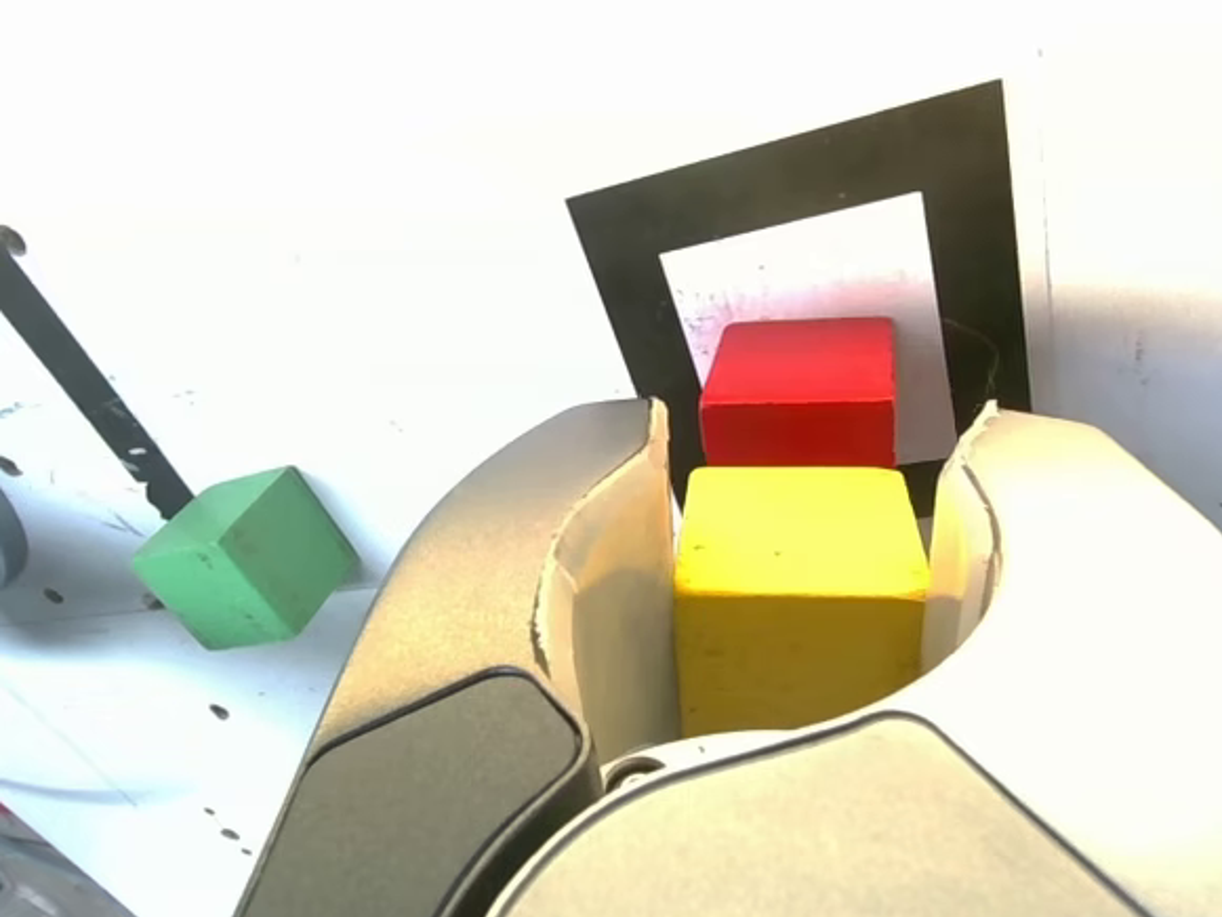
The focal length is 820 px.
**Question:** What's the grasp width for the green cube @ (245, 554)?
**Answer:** 5.7 cm, roughly.

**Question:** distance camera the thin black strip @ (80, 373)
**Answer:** That's 26.1 cm.

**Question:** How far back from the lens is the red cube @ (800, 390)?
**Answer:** 17.4 cm, roughly.

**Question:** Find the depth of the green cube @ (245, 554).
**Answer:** Maybe 24.3 cm.

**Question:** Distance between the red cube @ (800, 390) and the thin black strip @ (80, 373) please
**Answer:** I get 23.4 cm.

